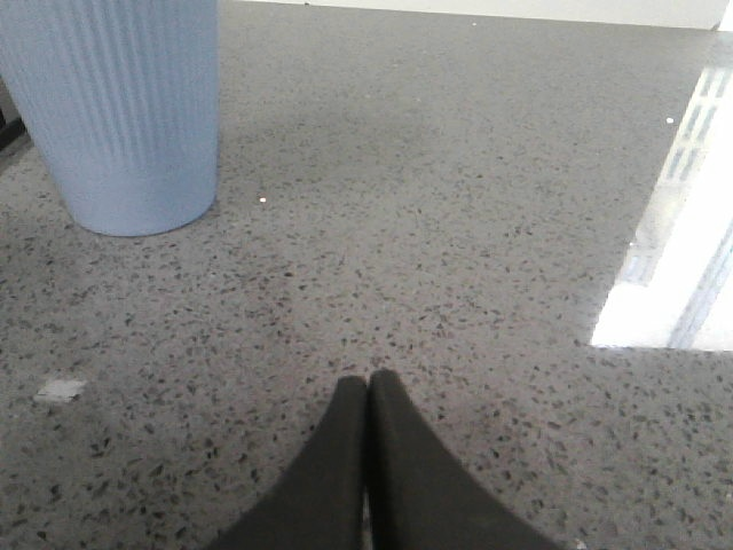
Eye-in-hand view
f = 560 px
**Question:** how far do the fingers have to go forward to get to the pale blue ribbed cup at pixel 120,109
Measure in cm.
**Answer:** 8.4 cm

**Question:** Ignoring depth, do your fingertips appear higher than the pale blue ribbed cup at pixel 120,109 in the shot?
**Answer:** no

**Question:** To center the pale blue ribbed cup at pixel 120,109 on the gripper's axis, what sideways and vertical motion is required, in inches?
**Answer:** 3.0 in to the left, 2.1 in up

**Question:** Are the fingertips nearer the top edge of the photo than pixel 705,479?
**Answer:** yes

